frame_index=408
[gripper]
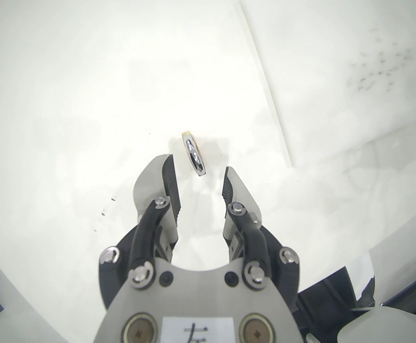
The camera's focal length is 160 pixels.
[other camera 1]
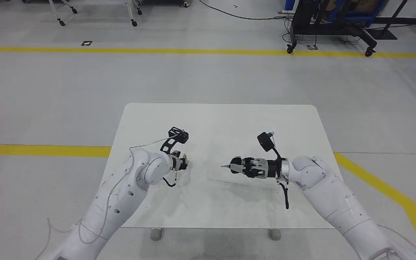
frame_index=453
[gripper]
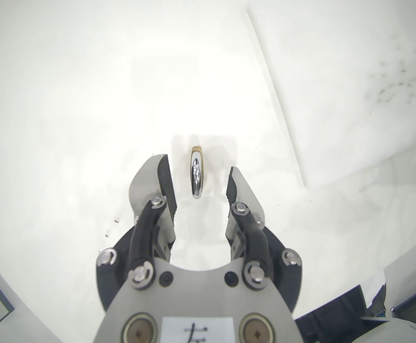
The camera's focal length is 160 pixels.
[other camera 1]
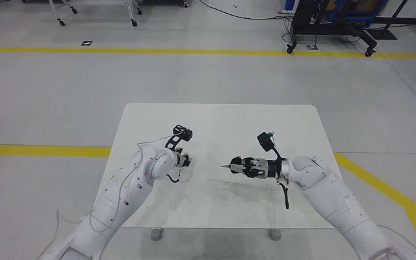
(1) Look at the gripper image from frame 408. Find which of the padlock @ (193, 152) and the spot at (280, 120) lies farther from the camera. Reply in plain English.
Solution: Of the padlock @ (193, 152) and the spot at (280, 120), the one sitting further away is the spot at (280, 120).
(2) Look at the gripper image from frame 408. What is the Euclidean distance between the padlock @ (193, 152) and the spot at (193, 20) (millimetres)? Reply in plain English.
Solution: Straight-line distance, the padlock @ (193, 152) to the spot at (193, 20): 148 mm.
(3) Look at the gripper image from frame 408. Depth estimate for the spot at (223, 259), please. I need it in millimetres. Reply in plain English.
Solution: The spot at (223, 259) has a depth from the camera of 208 mm.
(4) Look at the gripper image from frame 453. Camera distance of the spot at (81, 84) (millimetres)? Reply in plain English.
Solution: The spot at (81, 84) is at a depth of 151 mm.
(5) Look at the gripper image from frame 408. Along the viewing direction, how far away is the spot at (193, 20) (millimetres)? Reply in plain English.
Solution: The camera sees the spot at (193, 20) at a depth of 153 mm.
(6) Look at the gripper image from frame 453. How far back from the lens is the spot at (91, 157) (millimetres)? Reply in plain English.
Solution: Measured from the camera, the spot at (91, 157) is 165 mm away.
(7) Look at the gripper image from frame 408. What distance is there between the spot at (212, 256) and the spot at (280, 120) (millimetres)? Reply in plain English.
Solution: The real-world distance between the spot at (212, 256) and the spot at (280, 120) is approximately 191 mm.
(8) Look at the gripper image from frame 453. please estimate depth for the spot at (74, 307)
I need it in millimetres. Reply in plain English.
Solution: The spot at (74, 307) lies at roughly 205 mm from the camera.
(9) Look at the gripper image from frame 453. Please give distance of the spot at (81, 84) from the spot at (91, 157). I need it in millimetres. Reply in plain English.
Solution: The straight-line distance between the spot at (81, 84) and the spot at (91, 157) is 75 mm.
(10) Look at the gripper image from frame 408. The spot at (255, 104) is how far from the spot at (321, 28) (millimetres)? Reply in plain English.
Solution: The segment joining the spot at (321, 28) and the spot at (255, 104) has a length of 116 mm.
